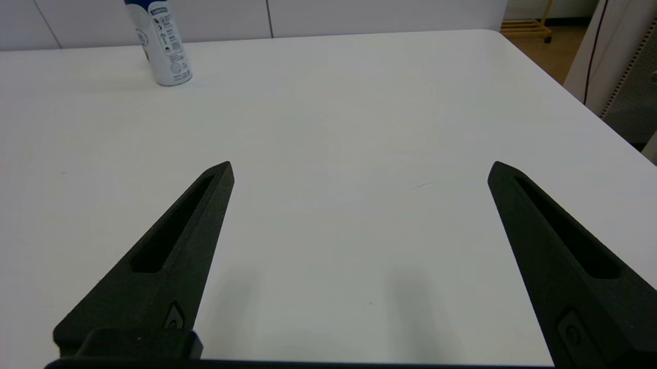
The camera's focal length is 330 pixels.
farther object (the spot at pixel 131,216 | the spot at pixel 248,341):
spot at pixel 131,216
farther object (the spot at pixel 535,151 | the spot at pixel 104,116):
spot at pixel 104,116
farther object (the spot at pixel 52,25 | the spot at pixel 97,179):
spot at pixel 52,25
the spot at pixel 447,303 range from camera (millimeters):
185
